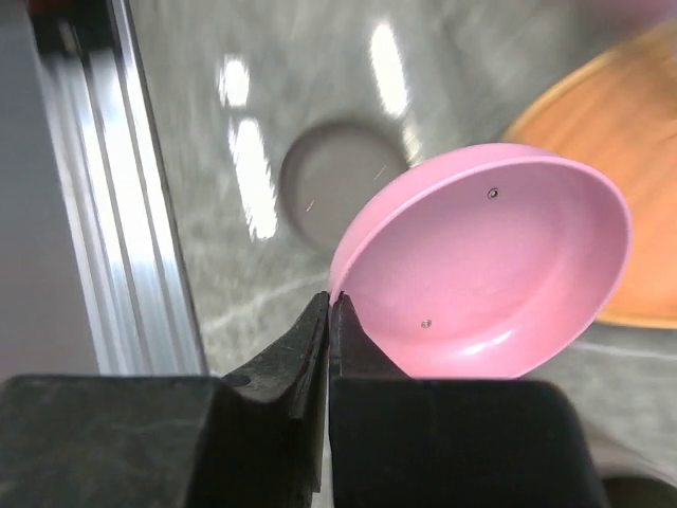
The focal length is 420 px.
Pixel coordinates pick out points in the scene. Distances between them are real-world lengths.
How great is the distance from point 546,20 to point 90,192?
422 millimetres

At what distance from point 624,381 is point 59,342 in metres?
0.487

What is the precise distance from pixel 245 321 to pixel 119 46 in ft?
0.880

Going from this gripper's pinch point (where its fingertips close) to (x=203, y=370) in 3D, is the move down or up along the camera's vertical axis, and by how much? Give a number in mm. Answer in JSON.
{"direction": "down", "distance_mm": 85}

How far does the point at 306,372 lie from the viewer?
8.3cm

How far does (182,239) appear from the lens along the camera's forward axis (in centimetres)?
36.3

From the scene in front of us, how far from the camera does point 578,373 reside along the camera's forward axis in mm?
345

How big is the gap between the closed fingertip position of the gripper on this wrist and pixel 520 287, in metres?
0.084

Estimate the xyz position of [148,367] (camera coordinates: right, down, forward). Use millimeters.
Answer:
(-172, 101, 361)

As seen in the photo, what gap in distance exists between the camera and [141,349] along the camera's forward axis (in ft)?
1.188

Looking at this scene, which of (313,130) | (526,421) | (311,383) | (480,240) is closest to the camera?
(526,421)

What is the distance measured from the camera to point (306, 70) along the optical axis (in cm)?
35.9

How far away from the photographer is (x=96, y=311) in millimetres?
364

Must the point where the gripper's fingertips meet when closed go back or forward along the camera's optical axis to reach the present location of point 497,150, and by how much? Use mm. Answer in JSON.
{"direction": "back", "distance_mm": 31}

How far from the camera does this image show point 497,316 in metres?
0.184

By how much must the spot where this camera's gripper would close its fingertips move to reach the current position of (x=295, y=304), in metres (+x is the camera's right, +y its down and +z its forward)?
(-0.038, 0.027, 0.208)

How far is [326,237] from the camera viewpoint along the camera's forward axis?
0.353 meters

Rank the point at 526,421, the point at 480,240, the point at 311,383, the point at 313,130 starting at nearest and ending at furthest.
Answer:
the point at 526,421, the point at 311,383, the point at 480,240, the point at 313,130

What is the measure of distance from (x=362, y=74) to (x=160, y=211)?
8.33 inches

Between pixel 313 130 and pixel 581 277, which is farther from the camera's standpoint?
pixel 313 130

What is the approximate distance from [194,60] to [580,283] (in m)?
0.352

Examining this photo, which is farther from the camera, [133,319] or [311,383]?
[133,319]

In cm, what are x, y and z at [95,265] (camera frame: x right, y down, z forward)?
(-22.1, 1.2, 36.5)

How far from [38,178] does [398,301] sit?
36.8 centimetres

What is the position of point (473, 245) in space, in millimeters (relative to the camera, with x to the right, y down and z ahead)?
(49, -2, 159)

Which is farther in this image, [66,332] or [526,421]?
[66,332]

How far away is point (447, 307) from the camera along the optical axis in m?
0.178
